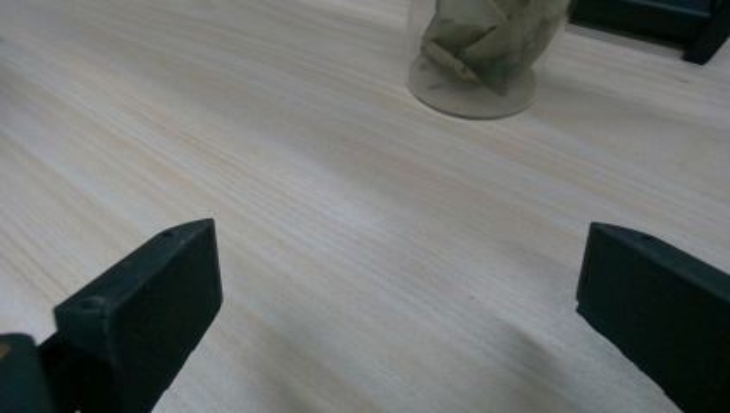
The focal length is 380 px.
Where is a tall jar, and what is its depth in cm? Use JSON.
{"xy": [479, 40], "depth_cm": 14.3}
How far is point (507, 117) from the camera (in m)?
0.17
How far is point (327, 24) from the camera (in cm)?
21.7
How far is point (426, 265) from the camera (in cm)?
12.4
